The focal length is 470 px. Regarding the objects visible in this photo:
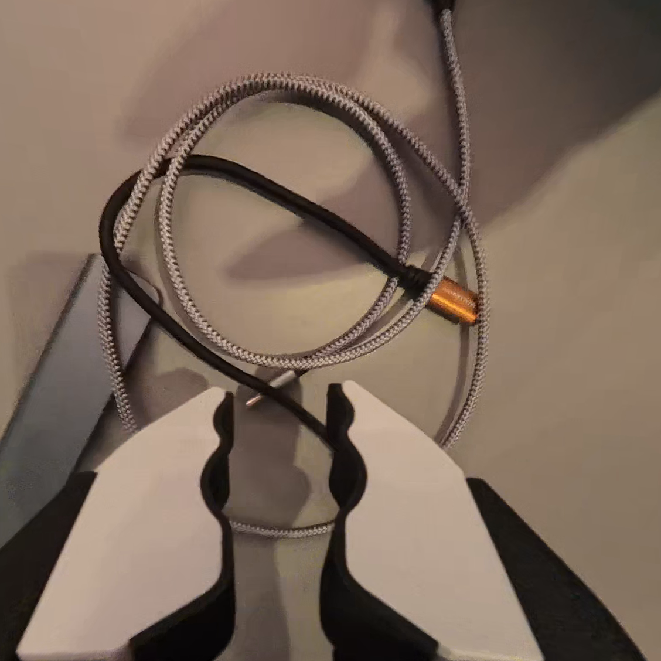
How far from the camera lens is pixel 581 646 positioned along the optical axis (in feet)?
0.197

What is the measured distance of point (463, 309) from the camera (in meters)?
0.190

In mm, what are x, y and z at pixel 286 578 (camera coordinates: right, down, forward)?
(-19, 110, 191)

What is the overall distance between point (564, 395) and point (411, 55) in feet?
0.474

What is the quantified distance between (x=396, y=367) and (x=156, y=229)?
10.5 cm

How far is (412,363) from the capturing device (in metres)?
0.197

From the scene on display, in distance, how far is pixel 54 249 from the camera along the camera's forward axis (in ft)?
0.542

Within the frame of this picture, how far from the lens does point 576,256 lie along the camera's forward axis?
0.209 metres

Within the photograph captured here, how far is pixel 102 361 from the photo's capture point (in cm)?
16.6

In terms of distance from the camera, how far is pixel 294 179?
0.182 meters

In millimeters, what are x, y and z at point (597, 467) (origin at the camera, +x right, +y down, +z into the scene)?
(121, 65, 220)

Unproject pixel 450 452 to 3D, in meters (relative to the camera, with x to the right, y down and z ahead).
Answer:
(0.051, 0.055, 0.204)

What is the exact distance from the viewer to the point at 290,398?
18.6cm

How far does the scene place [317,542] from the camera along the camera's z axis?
19.4 centimetres
